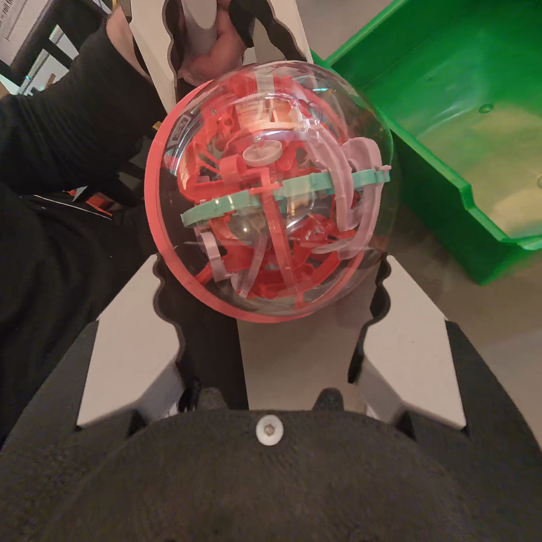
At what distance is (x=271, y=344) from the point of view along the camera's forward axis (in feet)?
0.78

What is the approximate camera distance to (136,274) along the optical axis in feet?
0.34

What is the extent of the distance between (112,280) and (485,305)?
1.355ft

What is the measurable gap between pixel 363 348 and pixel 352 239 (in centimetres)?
5.7

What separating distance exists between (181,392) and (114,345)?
0.03 metres

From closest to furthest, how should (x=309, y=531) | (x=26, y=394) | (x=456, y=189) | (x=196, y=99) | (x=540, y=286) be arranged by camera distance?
(x=309, y=531) < (x=456, y=189) < (x=196, y=99) < (x=540, y=286) < (x=26, y=394)

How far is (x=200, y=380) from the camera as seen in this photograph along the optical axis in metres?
0.26

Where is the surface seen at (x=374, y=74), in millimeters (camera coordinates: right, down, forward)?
(124, -234, 274)

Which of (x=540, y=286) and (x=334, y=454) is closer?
(x=334, y=454)

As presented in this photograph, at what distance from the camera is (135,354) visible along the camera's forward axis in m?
0.07

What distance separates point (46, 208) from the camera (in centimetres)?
33.7

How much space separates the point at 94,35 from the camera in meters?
0.26

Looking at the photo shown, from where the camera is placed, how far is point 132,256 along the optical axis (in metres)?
0.38

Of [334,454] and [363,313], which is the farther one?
[363,313]

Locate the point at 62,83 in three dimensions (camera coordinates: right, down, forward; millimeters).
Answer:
(-266, -240, 298)

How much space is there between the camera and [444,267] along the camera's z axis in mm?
183

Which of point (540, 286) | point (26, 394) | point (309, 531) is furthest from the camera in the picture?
point (26, 394)

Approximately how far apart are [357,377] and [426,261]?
0.527ft

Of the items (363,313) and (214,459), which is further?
(363,313)

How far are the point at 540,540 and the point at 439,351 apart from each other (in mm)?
39

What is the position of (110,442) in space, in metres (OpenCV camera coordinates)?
(-0.035, 0.037, 0.051)

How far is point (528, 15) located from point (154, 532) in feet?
1.36

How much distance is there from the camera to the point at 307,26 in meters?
0.40
